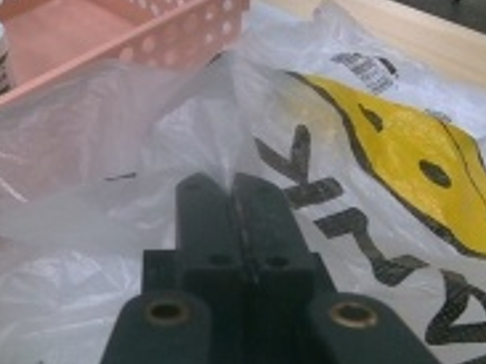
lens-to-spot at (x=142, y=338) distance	6 cm
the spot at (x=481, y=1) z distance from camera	179 cm
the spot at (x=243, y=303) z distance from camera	8 cm
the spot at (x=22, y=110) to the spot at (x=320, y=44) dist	21 cm
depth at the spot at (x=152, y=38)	30 cm
